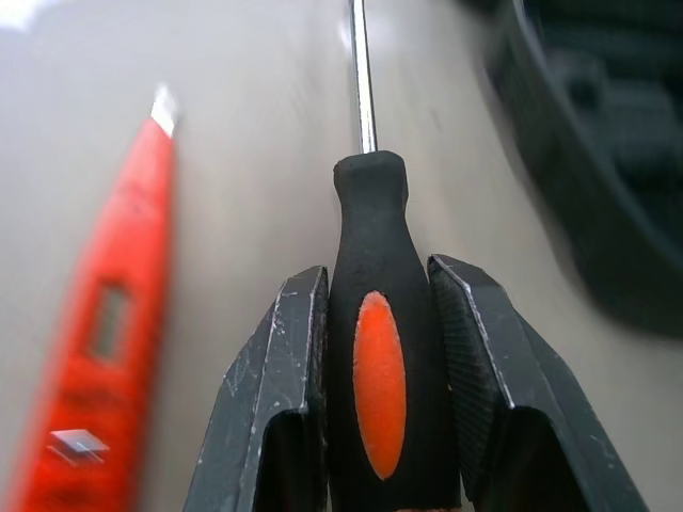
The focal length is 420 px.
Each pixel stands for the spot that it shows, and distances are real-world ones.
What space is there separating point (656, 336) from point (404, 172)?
2.85 inches

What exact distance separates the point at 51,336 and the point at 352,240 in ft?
0.210

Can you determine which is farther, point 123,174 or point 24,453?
point 123,174

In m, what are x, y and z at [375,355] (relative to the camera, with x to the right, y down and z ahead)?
(0.006, 0.018, 0.076)

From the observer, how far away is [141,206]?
0.339ft

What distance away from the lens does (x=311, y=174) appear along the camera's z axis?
0.117 meters

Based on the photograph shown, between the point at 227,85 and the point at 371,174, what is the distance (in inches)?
2.46

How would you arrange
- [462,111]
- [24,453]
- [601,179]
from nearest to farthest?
[24,453] → [601,179] → [462,111]

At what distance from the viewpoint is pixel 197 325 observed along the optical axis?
9.2 cm

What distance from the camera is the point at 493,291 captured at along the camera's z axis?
7.7 centimetres

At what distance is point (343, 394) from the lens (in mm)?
76

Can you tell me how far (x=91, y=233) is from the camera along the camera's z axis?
0.097 m

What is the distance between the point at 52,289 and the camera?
0.292ft

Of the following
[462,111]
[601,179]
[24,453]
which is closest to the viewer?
[24,453]

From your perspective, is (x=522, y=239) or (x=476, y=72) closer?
(x=522, y=239)

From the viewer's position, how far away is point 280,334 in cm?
7.1

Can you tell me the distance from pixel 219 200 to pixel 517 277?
7.9cm

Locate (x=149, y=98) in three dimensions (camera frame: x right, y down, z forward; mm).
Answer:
(-57, -47, 123)

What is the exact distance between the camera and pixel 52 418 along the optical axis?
0.075m

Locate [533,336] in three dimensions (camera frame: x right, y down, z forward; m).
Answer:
(0.030, 0.013, 0.067)

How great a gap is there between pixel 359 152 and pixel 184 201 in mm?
50

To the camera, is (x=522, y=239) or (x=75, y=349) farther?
(x=522, y=239)

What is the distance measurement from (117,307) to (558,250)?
0.108 metres
